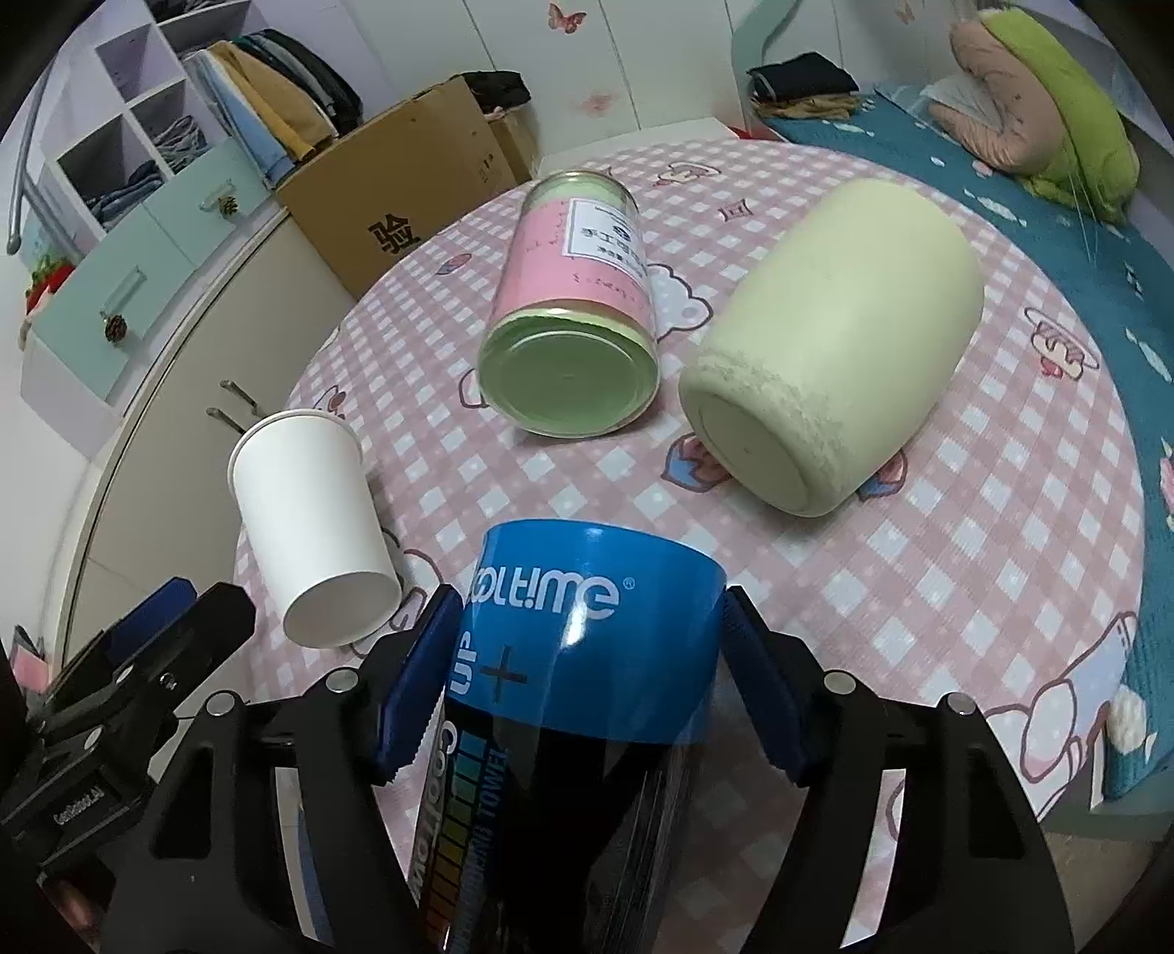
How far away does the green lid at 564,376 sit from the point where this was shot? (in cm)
~15.6 cm

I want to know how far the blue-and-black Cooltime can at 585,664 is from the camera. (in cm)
~7.7 cm

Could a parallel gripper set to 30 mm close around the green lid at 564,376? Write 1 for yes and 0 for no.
0

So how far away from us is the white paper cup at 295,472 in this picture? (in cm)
~15.4 cm

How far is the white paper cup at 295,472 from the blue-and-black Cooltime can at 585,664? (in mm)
~144 mm

